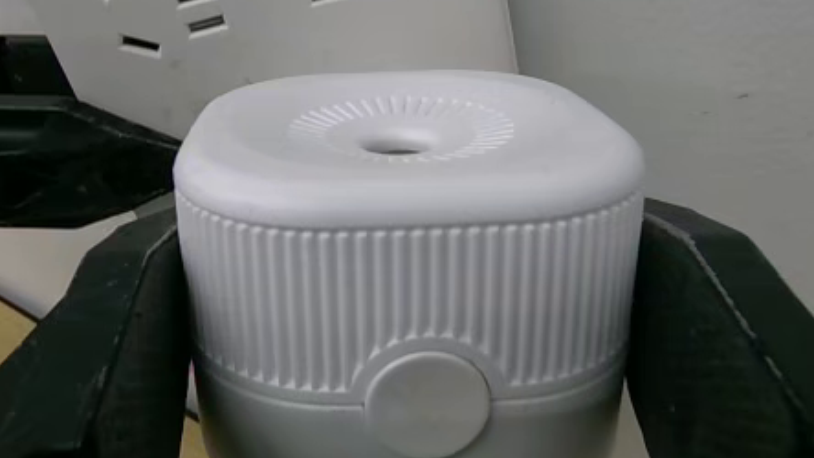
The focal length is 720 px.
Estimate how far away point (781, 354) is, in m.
0.061
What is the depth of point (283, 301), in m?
0.072
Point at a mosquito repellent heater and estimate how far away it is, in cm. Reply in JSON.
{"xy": [407, 295], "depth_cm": 7.0}
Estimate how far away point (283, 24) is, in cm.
13.4
